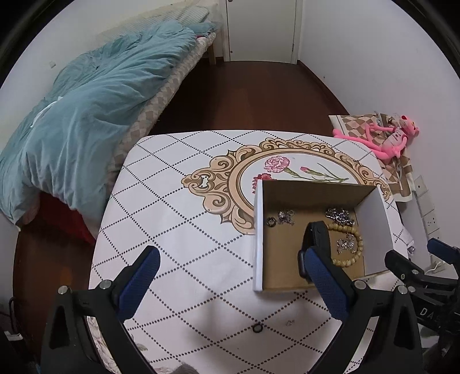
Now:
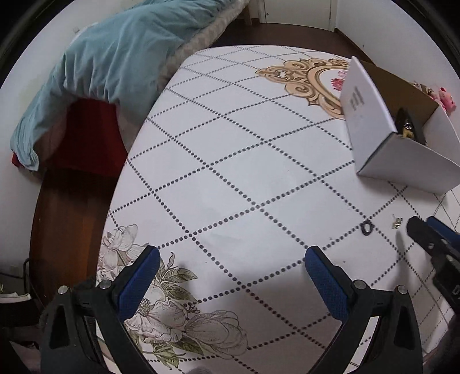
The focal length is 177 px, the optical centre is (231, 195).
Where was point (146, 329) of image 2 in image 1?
out of view
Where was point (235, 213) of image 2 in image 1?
[162, 316]
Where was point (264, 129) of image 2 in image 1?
[180, 254]
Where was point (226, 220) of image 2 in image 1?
[158, 320]
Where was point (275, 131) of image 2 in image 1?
[189, 256]
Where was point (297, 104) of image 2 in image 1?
[211, 223]
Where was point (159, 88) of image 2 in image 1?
[107, 190]
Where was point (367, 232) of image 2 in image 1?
[258, 330]
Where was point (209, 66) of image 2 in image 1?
[145, 168]
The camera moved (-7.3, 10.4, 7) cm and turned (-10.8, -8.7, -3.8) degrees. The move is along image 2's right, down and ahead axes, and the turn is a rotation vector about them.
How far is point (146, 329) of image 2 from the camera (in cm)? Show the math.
In image 1: out of view, so can't triangulate
Estimated depth ≈ 12.1 cm
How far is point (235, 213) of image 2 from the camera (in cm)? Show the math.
In image 1: (162, 316)
Lens distortion: too large to triangulate
Estimated depth ≈ 15.0 cm
